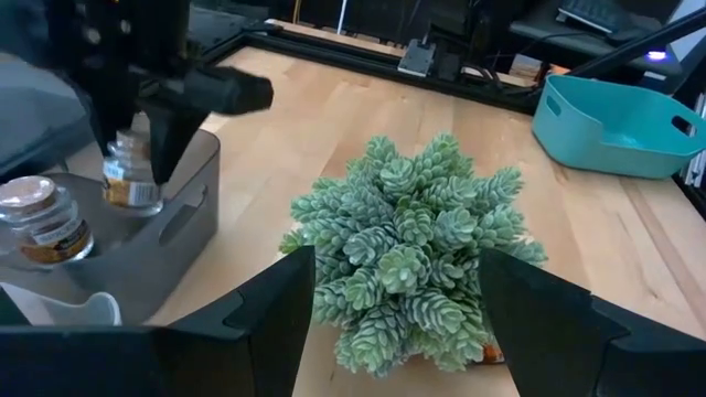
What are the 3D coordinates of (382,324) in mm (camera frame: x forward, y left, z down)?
(167, -12, 57)

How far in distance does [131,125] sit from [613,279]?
0.447 metres

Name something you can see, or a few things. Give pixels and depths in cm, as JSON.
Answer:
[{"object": "ball", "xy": [403, 247], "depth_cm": 16.2}, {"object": "jar", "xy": [134, 178], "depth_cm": 26.7}]

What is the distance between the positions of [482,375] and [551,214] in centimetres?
22.9

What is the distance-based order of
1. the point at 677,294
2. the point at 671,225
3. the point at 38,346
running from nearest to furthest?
1. the point at 38,346
2. the point at 677,294
3. the point at 671,225

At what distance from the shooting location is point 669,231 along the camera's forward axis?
41.7cm

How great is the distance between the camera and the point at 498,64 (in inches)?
34.21

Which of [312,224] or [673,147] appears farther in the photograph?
[673,147]

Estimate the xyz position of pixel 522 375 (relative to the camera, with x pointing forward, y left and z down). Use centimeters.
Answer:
(8.2, -3.8, 4.0)

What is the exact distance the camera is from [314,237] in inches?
7.28

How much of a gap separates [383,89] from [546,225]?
332 millimetres

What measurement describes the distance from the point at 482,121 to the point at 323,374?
0.453 meters

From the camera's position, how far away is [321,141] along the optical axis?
17.59 inches

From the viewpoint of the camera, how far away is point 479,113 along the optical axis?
1.891 ft

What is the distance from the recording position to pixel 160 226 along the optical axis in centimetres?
22.8

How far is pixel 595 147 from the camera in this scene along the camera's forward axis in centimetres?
45.7

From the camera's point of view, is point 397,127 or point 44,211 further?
point 397,127

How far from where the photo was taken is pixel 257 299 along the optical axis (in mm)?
71
